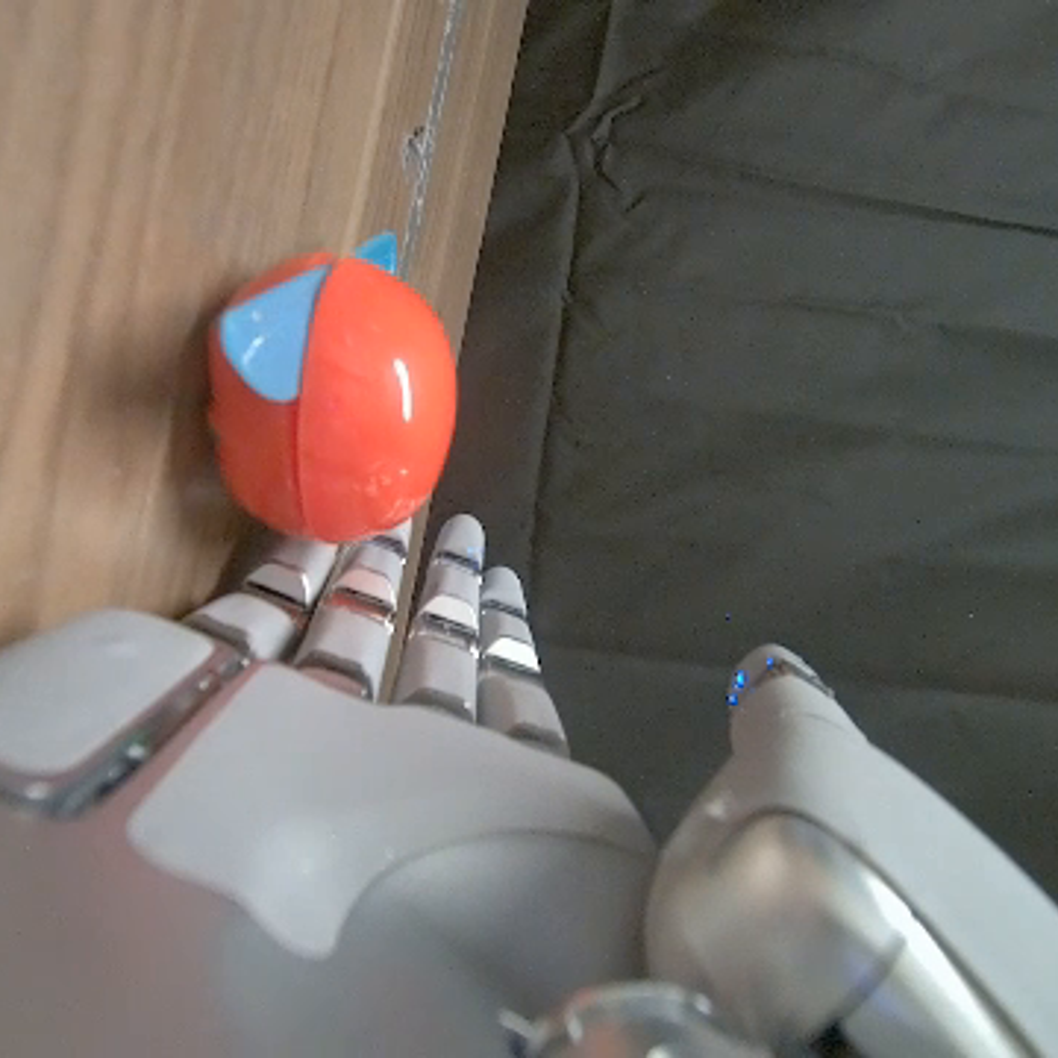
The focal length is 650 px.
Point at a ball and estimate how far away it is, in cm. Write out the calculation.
Position in the image: (333, 392)
Endpoints: (213, 427), (455, 366)
Span in pixels = sqrt((455 - 213)^2 + (427 - 366)^2) = 250 px
Actual span ≈ 4.7 cm
Distance from the camera = focal length * actual span / span in pixels = 650 * 4.7 / 250 = 12.2 cm
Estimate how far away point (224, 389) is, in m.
0.113
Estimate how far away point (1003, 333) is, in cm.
55.9
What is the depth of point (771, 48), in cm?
55.3
